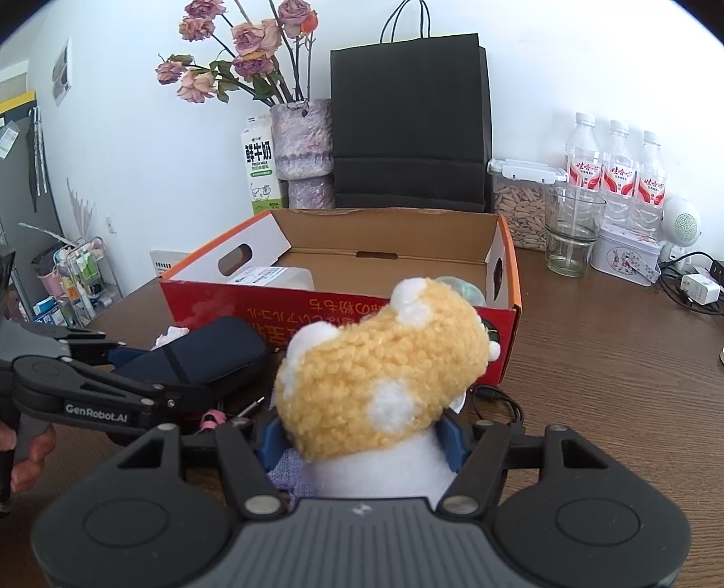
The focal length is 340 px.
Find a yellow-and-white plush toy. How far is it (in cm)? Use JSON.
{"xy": [363, 392], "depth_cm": 10.1}
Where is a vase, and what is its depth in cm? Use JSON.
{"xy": [300, 125], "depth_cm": 50.0}
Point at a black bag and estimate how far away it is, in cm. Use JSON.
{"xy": [411, 105], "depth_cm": 41.9}
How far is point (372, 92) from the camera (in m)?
0.434
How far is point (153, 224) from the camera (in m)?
1.069
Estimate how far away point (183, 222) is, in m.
0.974
